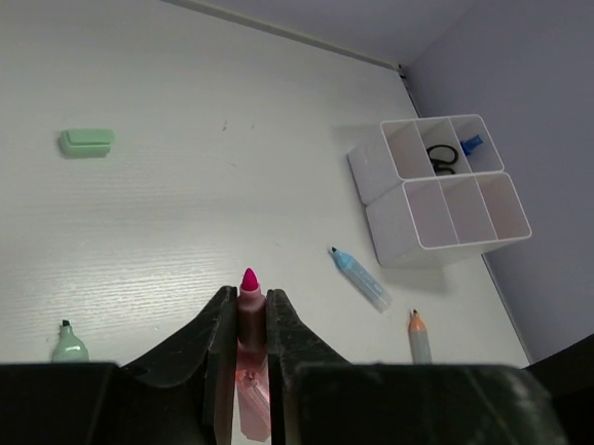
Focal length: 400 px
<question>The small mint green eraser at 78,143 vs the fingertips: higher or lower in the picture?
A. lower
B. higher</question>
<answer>B</answer>
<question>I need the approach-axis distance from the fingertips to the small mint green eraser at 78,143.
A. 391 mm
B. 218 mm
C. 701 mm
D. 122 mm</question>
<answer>B</answer>
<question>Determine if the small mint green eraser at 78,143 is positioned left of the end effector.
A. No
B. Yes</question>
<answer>B</answer>
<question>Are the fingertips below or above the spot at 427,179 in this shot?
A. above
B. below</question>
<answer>B</answer>
